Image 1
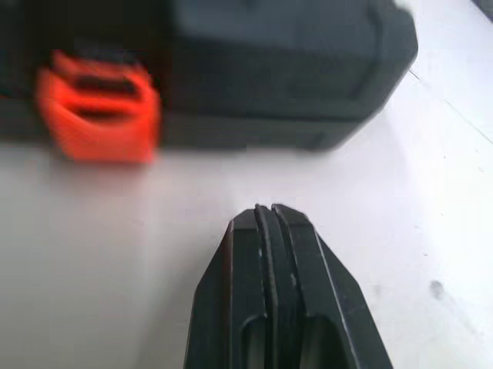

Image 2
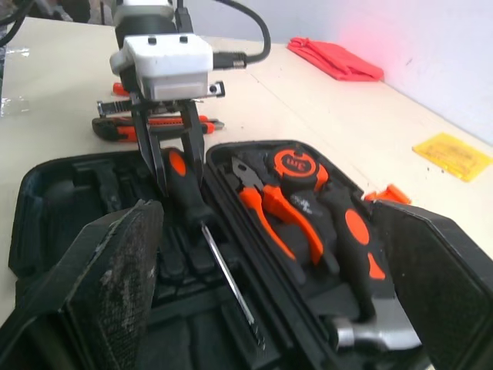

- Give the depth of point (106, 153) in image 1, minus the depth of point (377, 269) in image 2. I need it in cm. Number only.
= -13.9
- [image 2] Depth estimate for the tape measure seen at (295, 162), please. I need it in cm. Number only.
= 32.9
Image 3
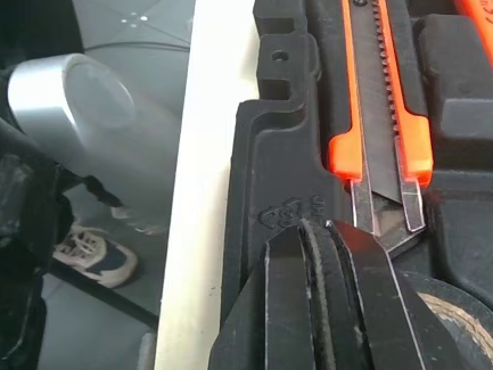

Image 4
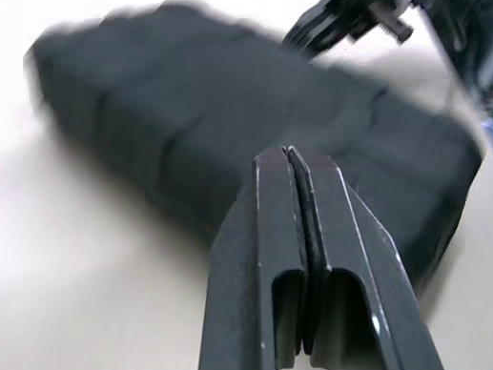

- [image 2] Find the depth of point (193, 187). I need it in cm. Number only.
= 26.3
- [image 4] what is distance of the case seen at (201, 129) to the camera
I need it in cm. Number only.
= 17.4
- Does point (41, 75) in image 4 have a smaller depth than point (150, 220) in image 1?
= No.
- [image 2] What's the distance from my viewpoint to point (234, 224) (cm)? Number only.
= 24.2
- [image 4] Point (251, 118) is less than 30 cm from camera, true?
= Yes.
